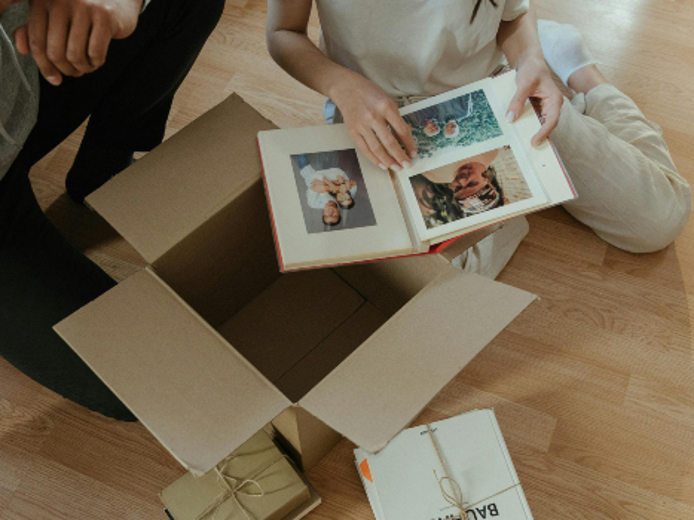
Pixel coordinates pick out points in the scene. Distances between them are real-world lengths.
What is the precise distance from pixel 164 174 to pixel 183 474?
1.60ft

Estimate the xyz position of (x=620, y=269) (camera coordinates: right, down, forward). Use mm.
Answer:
(502, 18, 1239)

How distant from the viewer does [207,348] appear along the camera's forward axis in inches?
26.5

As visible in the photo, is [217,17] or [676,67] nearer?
[217,17]

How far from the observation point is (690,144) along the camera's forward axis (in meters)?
1.38

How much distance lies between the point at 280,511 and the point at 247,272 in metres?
0.35

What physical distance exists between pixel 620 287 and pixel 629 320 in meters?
0.06

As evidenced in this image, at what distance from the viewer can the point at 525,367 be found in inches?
44.8

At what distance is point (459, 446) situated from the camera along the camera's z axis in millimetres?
976

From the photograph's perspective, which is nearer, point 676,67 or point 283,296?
point 283,296

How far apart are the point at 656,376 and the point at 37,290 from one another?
982 millimetres

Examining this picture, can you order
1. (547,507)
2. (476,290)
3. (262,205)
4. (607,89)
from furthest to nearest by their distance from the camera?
1. (607,89)
2. (547,507)
3. (262,205)
4. (476,290)

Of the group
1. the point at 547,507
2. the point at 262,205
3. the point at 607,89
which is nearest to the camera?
the point at 262,205

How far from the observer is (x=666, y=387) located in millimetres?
1132

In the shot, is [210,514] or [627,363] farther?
[627,363]

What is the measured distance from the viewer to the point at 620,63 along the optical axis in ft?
4.90

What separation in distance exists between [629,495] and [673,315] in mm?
337

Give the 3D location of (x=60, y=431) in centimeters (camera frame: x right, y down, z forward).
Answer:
(-47, 28, 107)

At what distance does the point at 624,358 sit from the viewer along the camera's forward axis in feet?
3.79

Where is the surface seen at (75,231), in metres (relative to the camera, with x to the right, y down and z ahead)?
(-0.51, -0.05, 1.24)

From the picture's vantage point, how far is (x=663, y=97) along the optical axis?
1.45m

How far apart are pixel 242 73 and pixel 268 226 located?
665 mm

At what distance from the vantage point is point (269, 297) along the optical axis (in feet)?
3.47
